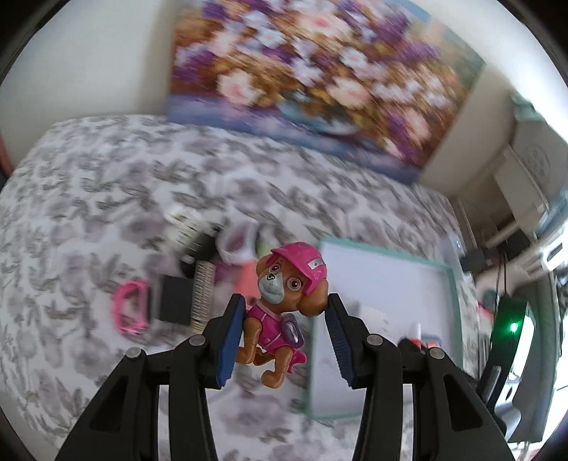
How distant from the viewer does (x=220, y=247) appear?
0.811 feet

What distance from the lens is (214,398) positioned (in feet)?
0.615

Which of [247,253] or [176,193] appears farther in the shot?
[176,193]

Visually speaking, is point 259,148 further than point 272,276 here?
Yes

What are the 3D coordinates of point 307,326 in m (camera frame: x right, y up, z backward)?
(0.030, -0.102, -0.255)

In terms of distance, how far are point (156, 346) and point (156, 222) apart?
0.543 feet

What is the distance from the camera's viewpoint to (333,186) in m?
0.383

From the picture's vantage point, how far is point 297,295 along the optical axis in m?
0.106

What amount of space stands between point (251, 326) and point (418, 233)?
41.6 cm

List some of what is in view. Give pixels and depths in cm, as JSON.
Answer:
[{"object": "pink helmet", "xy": [303, 258], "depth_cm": 10.8}, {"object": "teal-rimmed white tray", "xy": [451, 280], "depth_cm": 32.9}, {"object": "pink clip", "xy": [131, 310], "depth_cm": 20.6}]

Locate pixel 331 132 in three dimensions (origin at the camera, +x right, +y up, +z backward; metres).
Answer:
(0.096, 0.223, -0.390)

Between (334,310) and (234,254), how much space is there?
0.545 feet

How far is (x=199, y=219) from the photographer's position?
0.254 m

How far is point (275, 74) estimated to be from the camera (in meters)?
0.304

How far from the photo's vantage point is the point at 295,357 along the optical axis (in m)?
0.115

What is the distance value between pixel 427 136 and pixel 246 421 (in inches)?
23.03

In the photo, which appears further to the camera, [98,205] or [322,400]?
[98,205]
